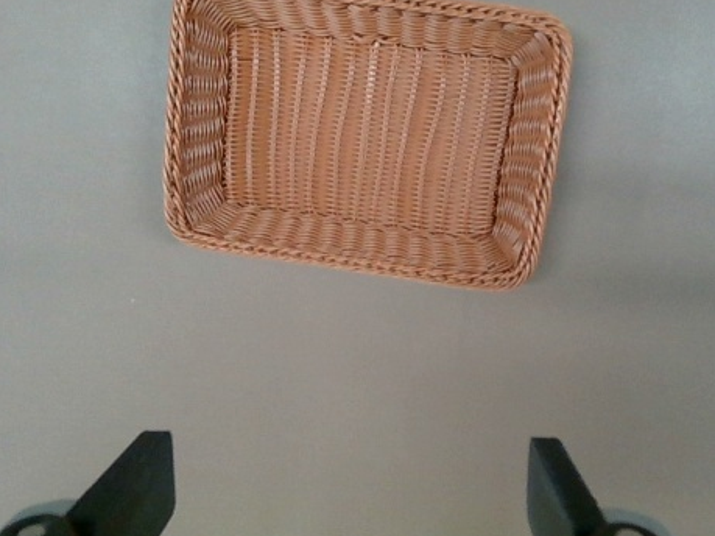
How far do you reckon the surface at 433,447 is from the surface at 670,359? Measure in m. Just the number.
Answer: 0.257
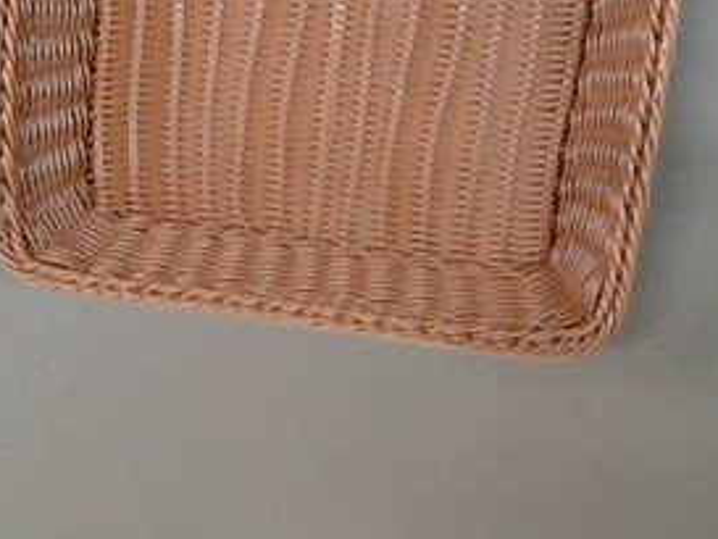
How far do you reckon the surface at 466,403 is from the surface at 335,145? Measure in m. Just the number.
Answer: 0.168
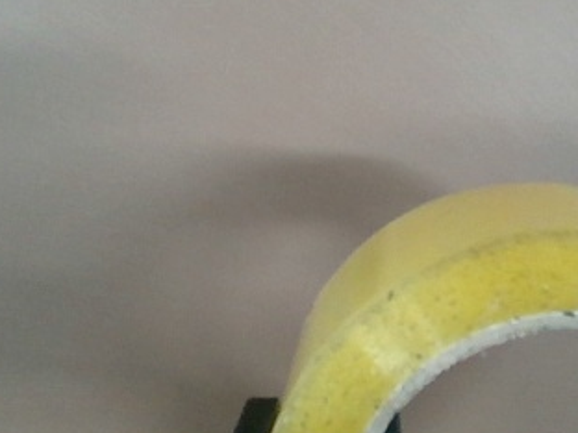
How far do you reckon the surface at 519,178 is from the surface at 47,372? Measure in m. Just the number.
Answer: 0.166
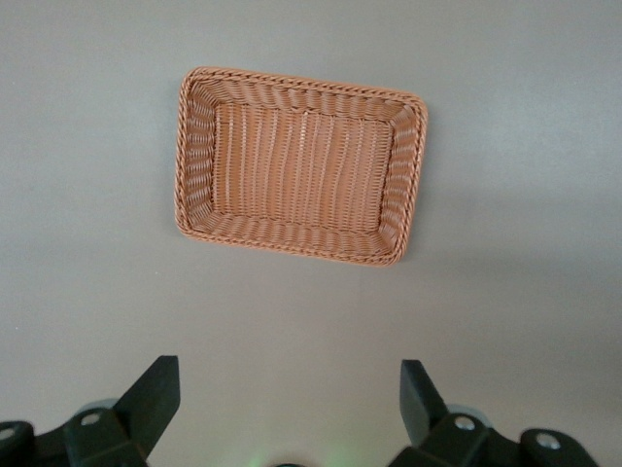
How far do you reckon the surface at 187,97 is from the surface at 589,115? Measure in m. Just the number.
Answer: 0.570
